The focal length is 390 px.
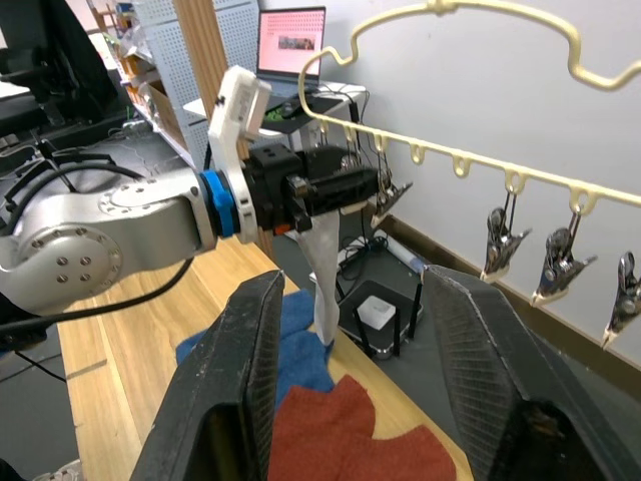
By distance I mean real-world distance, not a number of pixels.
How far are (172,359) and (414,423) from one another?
0.900 ft

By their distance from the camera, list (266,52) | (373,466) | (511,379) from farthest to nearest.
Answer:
(266,52), (373,466), (511,379)

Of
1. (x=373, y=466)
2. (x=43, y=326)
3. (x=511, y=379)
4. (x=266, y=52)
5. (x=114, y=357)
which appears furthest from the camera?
(x=266, y=52)

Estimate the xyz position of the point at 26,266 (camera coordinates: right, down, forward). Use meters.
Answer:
(-0.159, 0.014, 0.210)

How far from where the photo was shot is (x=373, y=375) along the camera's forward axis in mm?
414

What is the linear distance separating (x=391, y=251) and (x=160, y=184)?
1248 mm

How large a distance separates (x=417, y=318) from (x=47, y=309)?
1.008m

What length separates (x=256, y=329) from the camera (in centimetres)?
7.1

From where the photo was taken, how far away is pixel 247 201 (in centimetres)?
25.7

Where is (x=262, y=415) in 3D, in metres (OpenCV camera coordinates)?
(-0.010, 0.030, 0.067)

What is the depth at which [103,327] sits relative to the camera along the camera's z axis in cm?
50.2

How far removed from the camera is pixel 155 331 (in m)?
0.488

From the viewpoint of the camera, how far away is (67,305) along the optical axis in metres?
0.238

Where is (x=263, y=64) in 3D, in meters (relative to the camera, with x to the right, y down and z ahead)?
(-0.201, -0.606, 1.362)

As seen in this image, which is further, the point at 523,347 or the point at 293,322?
the point at 293,322

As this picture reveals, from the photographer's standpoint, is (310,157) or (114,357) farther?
(114,357)

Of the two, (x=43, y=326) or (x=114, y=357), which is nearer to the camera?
(x=43, y=326)

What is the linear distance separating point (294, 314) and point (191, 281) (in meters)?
0.174

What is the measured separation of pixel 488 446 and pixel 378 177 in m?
0.244

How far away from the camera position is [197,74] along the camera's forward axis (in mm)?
508

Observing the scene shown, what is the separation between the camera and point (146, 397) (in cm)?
41.6

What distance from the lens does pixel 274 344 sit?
8.1cm

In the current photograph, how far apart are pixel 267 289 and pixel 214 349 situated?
0.75 inches
